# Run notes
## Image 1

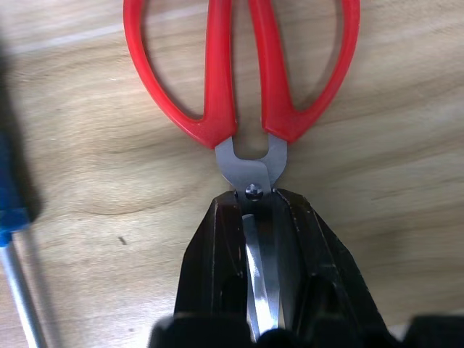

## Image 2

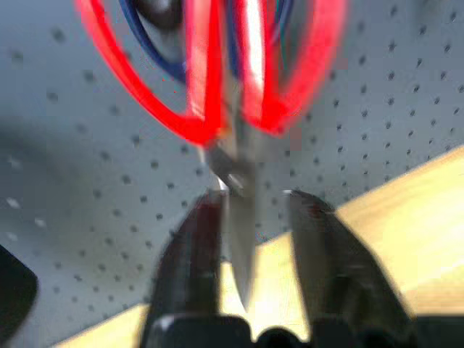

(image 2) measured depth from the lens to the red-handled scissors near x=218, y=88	113 mm
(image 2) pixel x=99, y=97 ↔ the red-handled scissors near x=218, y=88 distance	98 mm
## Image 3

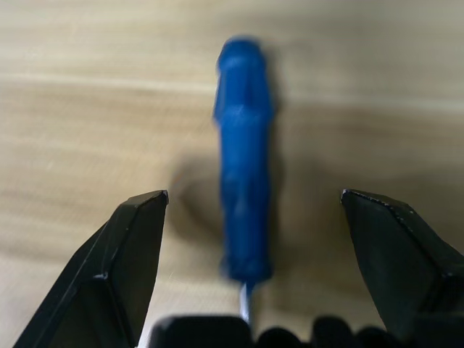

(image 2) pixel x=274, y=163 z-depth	246 mm
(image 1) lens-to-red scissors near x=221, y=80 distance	103 mm
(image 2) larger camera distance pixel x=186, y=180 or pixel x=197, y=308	pixel x=186, y=180
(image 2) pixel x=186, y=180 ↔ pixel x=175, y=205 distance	29 mm
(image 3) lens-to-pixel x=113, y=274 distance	62 mm
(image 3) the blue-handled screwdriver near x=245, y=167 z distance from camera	98 mm
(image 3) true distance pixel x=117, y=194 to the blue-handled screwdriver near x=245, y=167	58 mm
